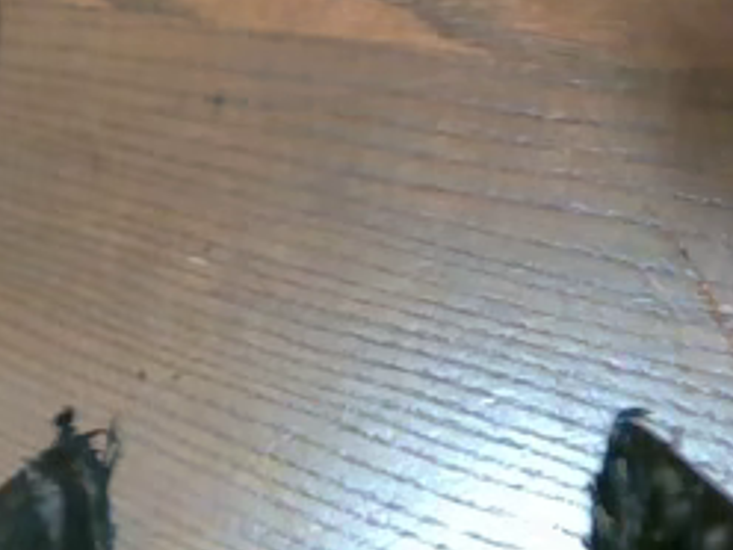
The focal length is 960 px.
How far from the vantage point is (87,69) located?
22.4 centimetres

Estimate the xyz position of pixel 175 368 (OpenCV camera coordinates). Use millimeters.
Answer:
(-43, 20, 217)

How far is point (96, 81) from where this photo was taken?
22.3 cm

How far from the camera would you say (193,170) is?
211 mm

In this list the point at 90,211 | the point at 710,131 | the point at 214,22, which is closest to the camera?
the point at 710,131

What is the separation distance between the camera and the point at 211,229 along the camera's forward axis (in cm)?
21.0

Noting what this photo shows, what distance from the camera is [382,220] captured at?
190 mm

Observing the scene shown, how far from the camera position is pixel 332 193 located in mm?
195

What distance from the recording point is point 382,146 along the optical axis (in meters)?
0.189

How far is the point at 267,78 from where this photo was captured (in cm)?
20.1

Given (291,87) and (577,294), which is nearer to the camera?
(577,294)

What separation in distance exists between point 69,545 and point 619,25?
123 millimetres

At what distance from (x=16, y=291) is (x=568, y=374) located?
0.141m

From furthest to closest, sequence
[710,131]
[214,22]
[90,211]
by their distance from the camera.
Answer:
[90,211] → [214,22] → [710,131]

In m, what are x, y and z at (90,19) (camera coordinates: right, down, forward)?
(-0.067, -0.061, 0.223)

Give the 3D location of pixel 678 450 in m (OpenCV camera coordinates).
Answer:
(0.052, 0.029, 0.168)

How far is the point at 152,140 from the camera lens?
21.6cm

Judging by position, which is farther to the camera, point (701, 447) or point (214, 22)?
point (214, 22)

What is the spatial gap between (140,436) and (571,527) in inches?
3.93

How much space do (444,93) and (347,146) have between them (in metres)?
0.024

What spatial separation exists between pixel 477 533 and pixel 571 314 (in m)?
0.046
